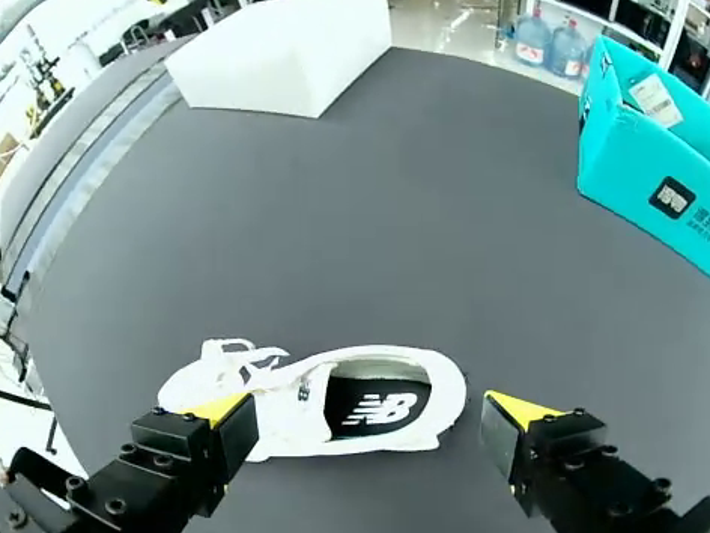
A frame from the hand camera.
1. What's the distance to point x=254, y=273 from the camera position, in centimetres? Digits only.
36.4
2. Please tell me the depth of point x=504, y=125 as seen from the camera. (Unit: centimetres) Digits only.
41.8
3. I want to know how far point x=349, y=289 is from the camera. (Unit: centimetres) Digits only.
33.5
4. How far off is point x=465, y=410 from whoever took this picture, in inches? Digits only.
10.2
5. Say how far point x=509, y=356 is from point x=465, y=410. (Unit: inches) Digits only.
2.7
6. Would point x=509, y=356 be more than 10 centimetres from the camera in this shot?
yes
